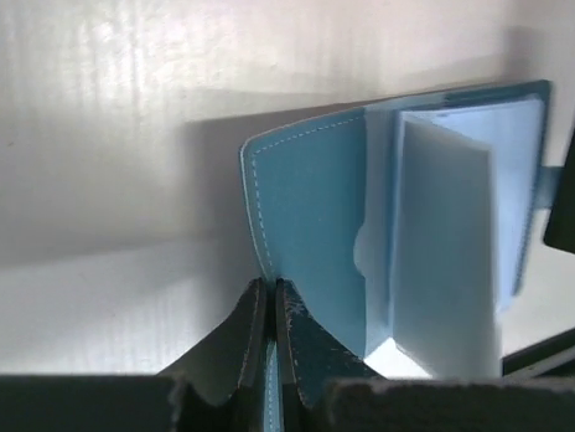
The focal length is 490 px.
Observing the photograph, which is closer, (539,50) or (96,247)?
(96,247)

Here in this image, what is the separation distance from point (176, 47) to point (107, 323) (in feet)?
0.286

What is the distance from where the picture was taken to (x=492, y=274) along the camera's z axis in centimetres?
15.5

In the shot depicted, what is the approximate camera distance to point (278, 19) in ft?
0.482

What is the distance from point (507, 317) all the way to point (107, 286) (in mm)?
217

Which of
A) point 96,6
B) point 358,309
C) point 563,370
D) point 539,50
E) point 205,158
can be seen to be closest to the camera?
point 96,6

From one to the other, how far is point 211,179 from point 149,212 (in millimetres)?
22

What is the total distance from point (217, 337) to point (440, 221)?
3.96 inches

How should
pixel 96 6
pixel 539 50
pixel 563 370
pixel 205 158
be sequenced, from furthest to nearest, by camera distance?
pixel 563 370
pixel 539 50
pixel 205 158
pixel 96 6

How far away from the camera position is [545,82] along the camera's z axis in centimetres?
21.4

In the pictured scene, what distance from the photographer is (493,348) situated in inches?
6.30

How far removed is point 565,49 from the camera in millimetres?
220

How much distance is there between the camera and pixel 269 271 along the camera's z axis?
5.34 inches

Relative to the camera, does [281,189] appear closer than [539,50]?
Yes

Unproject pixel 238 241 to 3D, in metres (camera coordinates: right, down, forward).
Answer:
(-0.017, 0.009, 0.165)

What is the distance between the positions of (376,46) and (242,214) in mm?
74

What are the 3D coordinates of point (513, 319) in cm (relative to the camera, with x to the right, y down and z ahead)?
(12.8, 5.9, 27.0)

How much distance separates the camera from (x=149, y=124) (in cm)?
13.8

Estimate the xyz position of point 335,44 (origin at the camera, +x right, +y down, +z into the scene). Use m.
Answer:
(0.015, -0.057, 0.159)

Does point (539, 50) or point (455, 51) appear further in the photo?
point (539, 50)

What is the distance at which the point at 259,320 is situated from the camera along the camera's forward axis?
0.104 metres

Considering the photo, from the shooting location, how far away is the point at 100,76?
0.418ft

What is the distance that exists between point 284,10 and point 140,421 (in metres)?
0.141
